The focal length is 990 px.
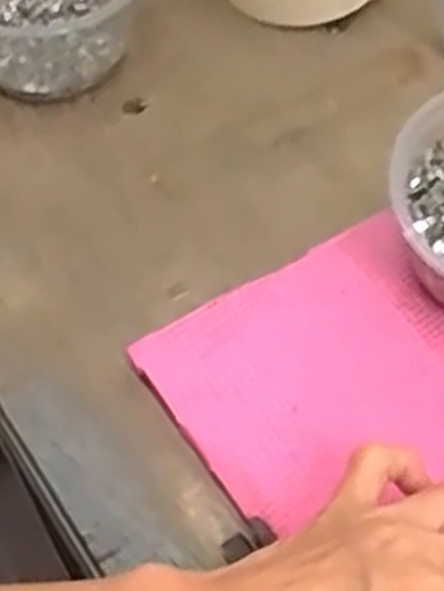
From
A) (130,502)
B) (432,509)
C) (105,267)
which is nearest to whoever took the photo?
(432,509)

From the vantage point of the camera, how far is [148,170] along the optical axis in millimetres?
505

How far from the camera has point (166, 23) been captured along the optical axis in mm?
557

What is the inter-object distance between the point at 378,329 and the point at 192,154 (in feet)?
0.464

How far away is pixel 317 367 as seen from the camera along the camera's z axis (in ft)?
1.403

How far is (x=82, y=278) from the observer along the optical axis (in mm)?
469

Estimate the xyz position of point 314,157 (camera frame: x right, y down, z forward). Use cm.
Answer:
(4.8, -7.1, 50.9)

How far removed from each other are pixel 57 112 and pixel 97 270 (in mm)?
103

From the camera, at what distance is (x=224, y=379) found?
423 millimetres

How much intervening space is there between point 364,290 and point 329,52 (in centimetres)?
16.8

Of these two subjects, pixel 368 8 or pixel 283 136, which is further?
pixel 368 8

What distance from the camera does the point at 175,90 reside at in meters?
0.535

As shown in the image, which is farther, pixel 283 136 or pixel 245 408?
pixel 283 136

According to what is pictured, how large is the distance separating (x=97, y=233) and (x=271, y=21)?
0.547 ft

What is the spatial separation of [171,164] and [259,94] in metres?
0.066

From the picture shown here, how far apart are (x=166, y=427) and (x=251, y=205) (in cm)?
12.7

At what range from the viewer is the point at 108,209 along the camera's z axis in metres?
0.492

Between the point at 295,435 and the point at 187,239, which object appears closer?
the point at 295,435

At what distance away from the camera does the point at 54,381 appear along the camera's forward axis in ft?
1.449

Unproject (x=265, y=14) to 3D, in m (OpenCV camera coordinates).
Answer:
(0.024, -0.156, 0.555)

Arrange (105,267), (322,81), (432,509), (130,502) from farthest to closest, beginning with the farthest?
1. (322,81)
2. (105,267)
3. (130,502)
4. (432,509)

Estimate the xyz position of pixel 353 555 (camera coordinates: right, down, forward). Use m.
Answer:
(0.043, 0.085, 0.316)

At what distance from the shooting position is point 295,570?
31.9cm
